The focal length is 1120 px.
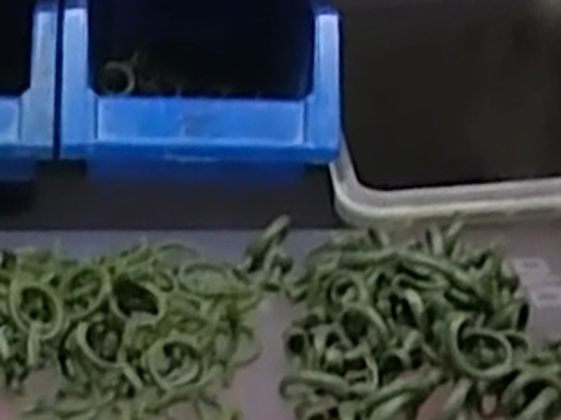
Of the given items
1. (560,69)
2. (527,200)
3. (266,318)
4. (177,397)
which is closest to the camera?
(177,397)

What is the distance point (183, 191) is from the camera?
0.697 metres

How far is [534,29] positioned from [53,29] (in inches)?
11.38

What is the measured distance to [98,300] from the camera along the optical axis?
378mm

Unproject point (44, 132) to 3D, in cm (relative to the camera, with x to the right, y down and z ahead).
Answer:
(-10.1, -3.3, 47.2)

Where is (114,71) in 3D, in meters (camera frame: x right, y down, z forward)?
(-0.081, -0.068, 0.540)

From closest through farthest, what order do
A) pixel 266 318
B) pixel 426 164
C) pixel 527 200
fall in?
pixel 266 318, pixel 527 200, pixel 426 164

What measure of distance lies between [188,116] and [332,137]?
0.207ft

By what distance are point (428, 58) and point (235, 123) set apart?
8.86 inches

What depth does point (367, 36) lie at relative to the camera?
68.1 centimetres

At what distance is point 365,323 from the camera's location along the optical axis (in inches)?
15.06

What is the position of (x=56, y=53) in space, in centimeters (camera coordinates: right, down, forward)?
(-9.7, -6.8, 48.0)

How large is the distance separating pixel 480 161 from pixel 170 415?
0.367m

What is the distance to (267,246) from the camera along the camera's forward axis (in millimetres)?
441

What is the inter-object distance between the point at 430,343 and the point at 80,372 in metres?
0.118

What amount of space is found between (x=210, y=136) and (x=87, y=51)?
65mm

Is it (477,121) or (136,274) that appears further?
(477,121)

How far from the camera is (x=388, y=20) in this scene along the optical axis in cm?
67.6

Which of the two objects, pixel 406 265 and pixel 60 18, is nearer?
pixel 406 265

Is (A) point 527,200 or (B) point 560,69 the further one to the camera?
(B) point 560,69

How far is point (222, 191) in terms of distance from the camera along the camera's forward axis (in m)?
0.695

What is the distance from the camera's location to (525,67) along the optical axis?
0.654 metres

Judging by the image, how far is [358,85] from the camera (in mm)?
689
